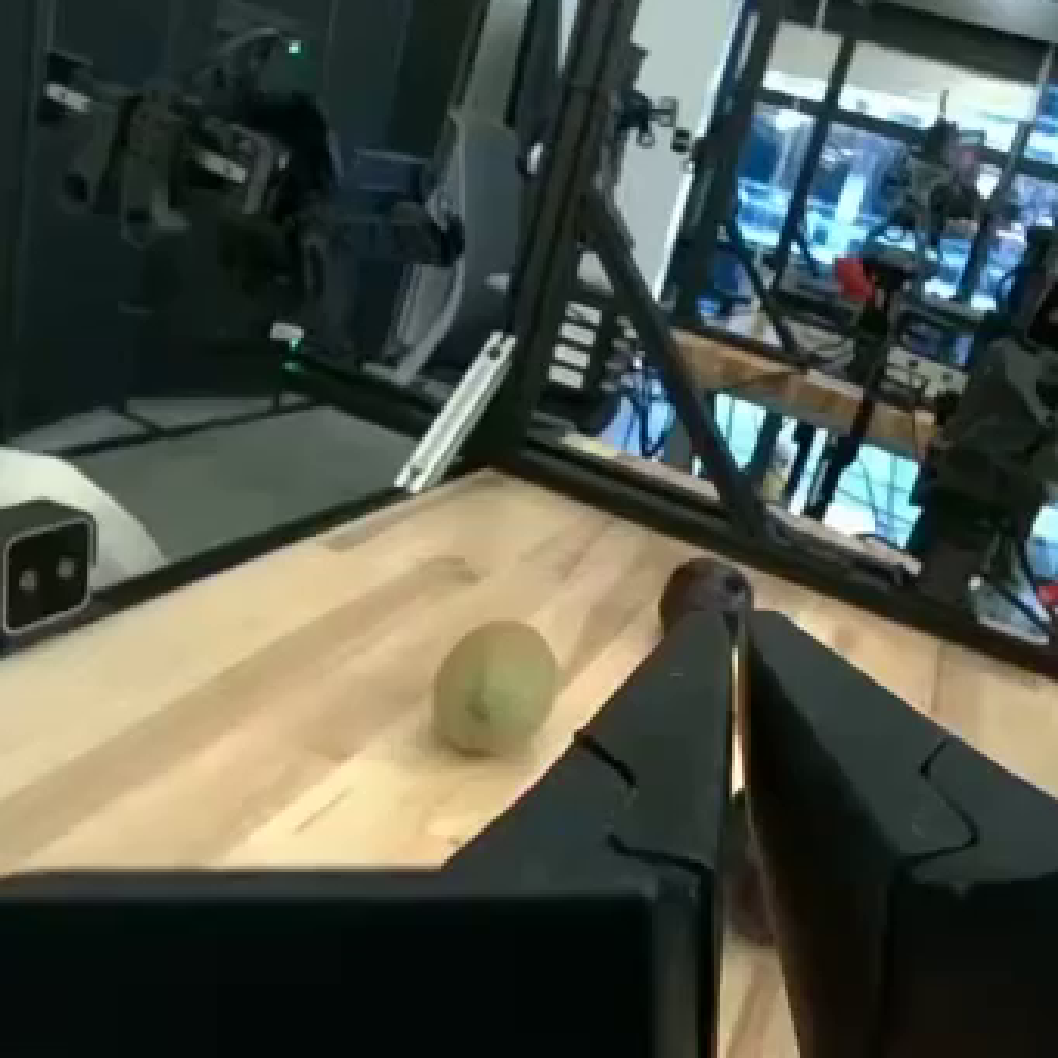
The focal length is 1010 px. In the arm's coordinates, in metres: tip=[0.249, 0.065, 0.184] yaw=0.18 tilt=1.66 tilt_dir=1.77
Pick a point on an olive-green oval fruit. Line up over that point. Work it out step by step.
Olive-green oval fruit: pixel (501, 668)
Where the gripper would land: below the image
Error right in the image ~ -0.041 m
Error up in the image ~ 0.292 m
Image right, in the arm's axes = (cos(yaw), sin(yaw)) = (cos(0.18), sin(0.18)) = (0.984, 0.179)
Image up, in the arm's axes = (-sin(yaw), cos(yaw)) = (-0.179, 0.984)
Move = error right * image right + error up * image up = -0.041 * (0.984, 0.179) + 0.292 * (-0.179, 0.984) = (-0.093, 0.280) m
Target = tip + move = (0.249, 0.065) + (-0.093, 0.280) = (0.156, 0.345) m
Distance to move = sqrt((-0.093)**2 + 0.280**2) = 0.295 m
Already lined up (within 0.02 m)? 0.295 >= 0.02, so no
